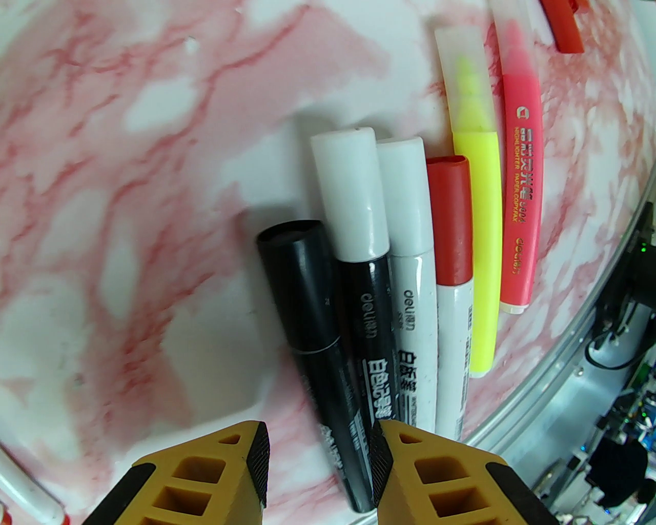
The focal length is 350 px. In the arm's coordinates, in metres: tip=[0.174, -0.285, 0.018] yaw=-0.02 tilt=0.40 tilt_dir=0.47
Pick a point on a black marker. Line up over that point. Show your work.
Black marker: at (302, 287)
Spot straight below the gripper: (282, 393)
Gap right in the picture: about 0.001 m
Gap up in the picture: about 0.041 m
Picture right, in the arm's axes = (cos(yaw), sin(yaw)) = (cos(-0.02), sin(-0.02)) = (1.000, -0.020)
Picture up, in the arm's axes = (-sin(yaw), cos(yaw)) = (0.020, 1.000)
Move = gap right * picture right + gap up * picture up = 0.001 * (1.000, -0.020) + 0.041 * (0.020, 1.000) = (0.002, 0.041) m
Goal = tip + move = (0.174, -0.285) + (0.002, 0.041) = (0.176, -0.244) m
Length of the move = sqrt(0.002^2 + 0.041^2) = 0.041 m
Lined up to begin with (within 0.02 m)? 0.041 >= 0.02, so no
